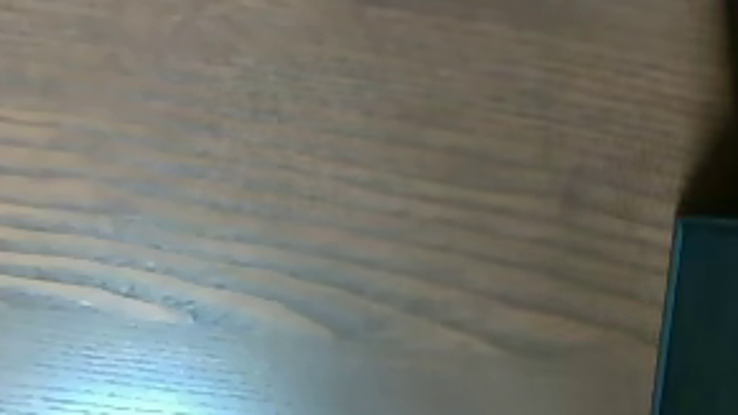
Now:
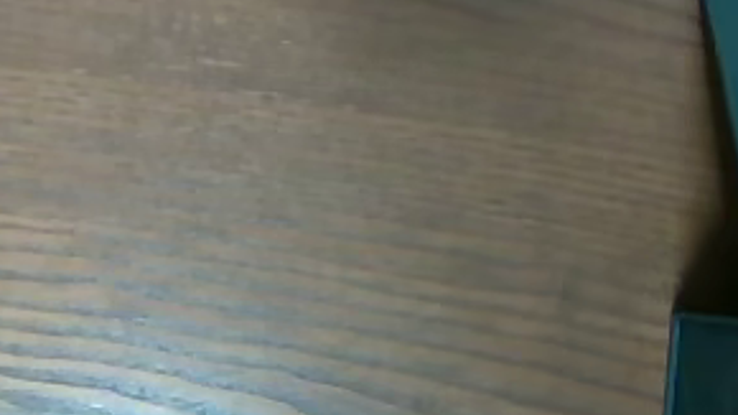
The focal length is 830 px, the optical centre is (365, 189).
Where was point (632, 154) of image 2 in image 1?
[640, 52]
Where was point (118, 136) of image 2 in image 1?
[104, 25]
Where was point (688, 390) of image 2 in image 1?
[688, 295]
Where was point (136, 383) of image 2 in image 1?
[125, 281]
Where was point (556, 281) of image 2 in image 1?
[557, 183]
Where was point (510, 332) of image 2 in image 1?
[509, 234]
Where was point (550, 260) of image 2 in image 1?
[552, 162]
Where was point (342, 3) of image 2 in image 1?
out of view
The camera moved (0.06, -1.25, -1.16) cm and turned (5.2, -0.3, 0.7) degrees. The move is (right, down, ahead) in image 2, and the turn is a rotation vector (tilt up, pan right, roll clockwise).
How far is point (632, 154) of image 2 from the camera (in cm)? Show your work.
Match in image 1: (640, 52)
Lens distortion: small
With the camera's turn undone = (640, 52) rotated by (-5.2, 0.3, -0.7) degrees = (641, 125)
Shift in y = 125 - 154 = -29 px
Pixels from centre = 125 - 189 = -64 px
Depth = (focal length * move down - pixels from centre * move ahead) / shift = (830 * (-1.25) - (-64) * (-1.16)) / (-29) = (-1037.5 - 74.24) / (-29) = -1111.74 / (-29) = 38.3 cm
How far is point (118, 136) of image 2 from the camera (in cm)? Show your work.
Match in image 1: (104, 25)
Lens distortion: small
With the camera's turn undone = (104, 25) rotated by (-5.2, 0.3, -0.7) degrees = (111, 105)
Shift in y = 105 - 136 = -31 px
Pixels from centre = 105 - 189 = -84 px
Depth = (focal length * move down - pixels from centre * move ahead) / shift = (830 * (-1.25) - (-84) * (-1.16)) / (-31) = (-1037.5 - 97.44) / (-31) = -1134.94 / (-31) = 36.6 cm
